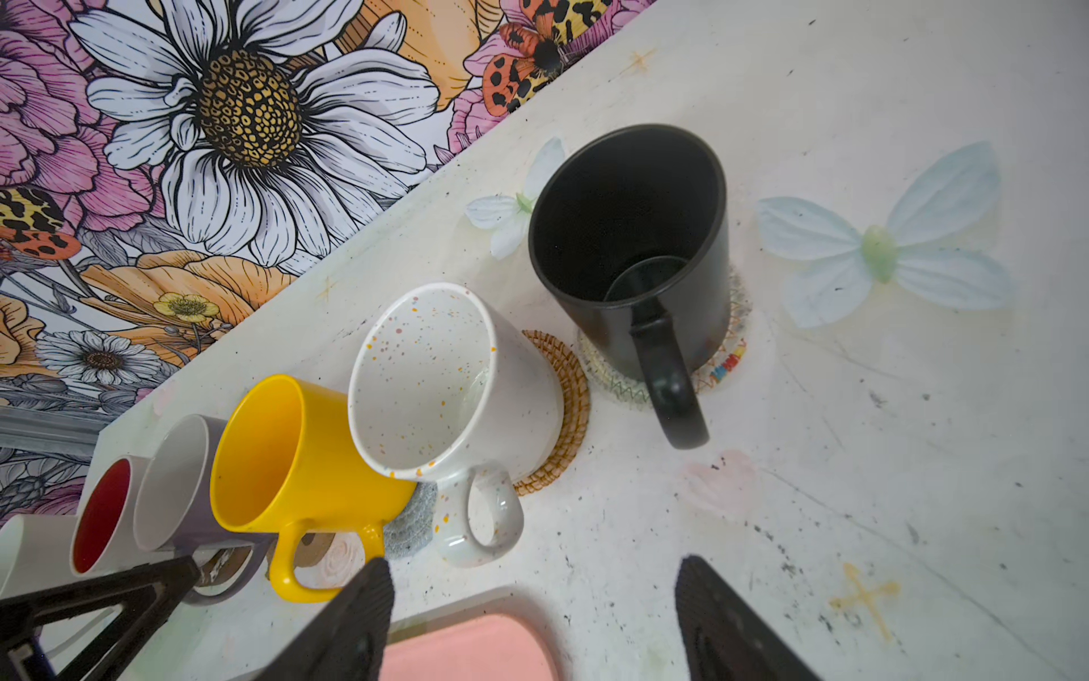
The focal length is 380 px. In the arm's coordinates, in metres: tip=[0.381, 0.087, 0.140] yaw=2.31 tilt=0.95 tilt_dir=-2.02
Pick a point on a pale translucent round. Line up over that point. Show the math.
Pale translucent round: at (730, 348)
Going straight down, the gripper lands at: (646, 550)
Offset right in the image ≈ 0.059 m
Offset up in the image ≈ 0.095 m
Image right, in the arm's axes = (cos(yaw), sin(yaw)) = (cos(2.31), sin(2.31)) = (-0.674, 0.739)
Image up, in the arm's axes = (-sin(yaw), cos(yaw)) = (-0.739, -0.674)
Move = offset right × image right + offset up × image up = 0.059 × (-0.674, 0.739) + 0.095 × (-0.739, -0.674) = (-0.110, -0.020) m
Goal = tip + move = (0.381, 0.087) + (-0.110, -0.020) = (0.271, 0.067) m
Distance to move = √((-0.110)² + (-0.020)²) = 0.112 m
Lined up before the move (within 0.02 m)? 0.112 ≥ 0.02, so no
